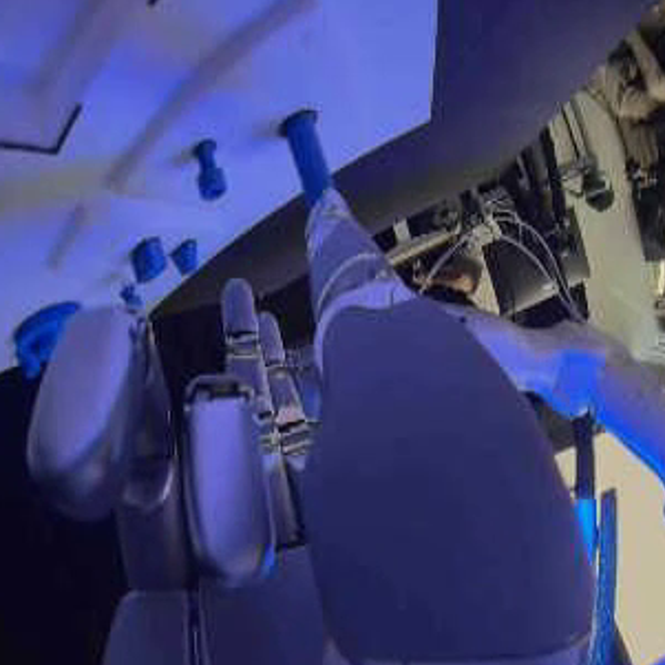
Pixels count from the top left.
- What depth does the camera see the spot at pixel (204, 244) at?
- 9.8 in from the camera.
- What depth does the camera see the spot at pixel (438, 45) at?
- 5.4 in from the camera.
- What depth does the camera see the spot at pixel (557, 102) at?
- 10.1 in from the camera.
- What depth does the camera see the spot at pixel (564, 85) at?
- 8.5 in from the camera.
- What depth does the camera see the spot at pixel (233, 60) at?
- 3.7 in from the camera.
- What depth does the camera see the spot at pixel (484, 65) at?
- 6.6 in from the camera.
